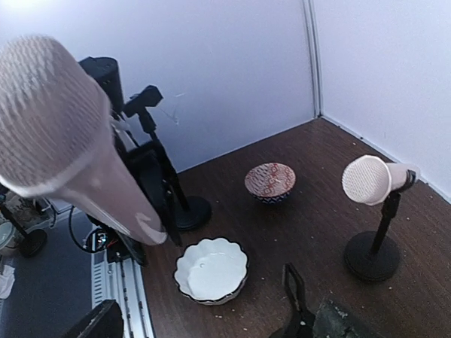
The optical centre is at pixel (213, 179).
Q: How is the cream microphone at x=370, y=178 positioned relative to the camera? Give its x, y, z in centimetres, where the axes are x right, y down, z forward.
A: (14.3, 0.0, 20.4)
